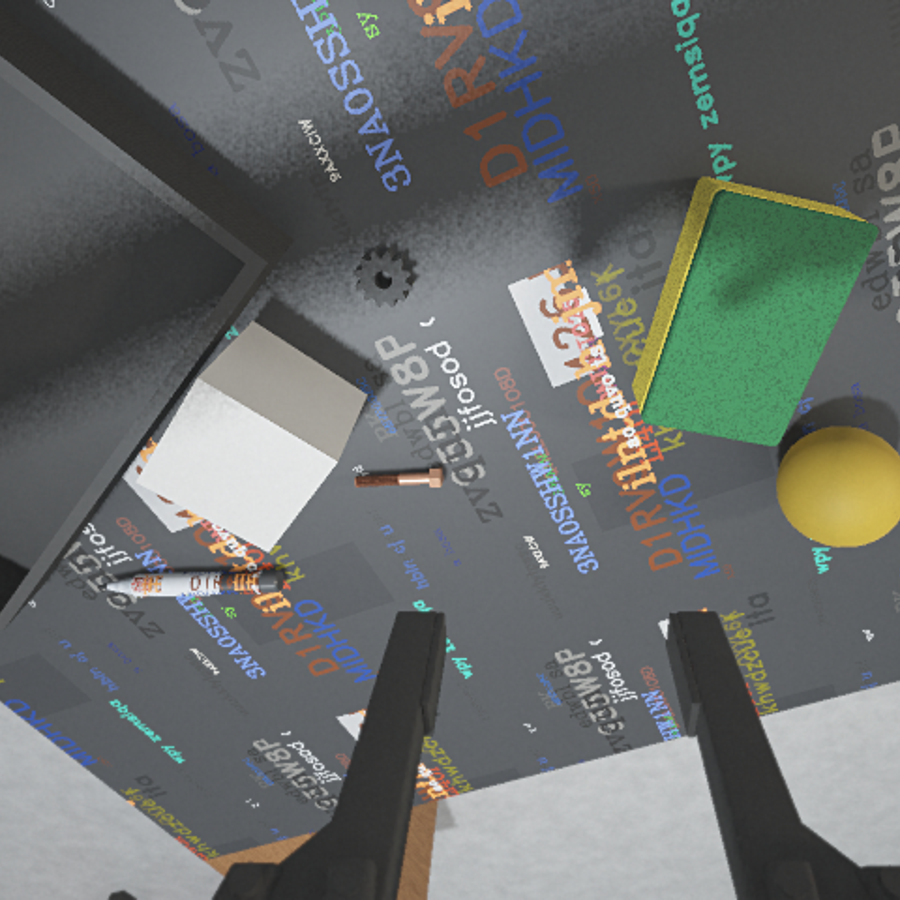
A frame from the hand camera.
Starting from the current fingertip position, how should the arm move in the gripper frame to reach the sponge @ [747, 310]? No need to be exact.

It's 8 centimeters right, 3 centimeters up and 14 centimeters forward.

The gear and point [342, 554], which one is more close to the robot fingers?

My pick is the gear.

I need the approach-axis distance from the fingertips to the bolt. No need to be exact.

Still 17 centimeters.

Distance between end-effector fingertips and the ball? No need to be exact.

roughly 19 centimeters

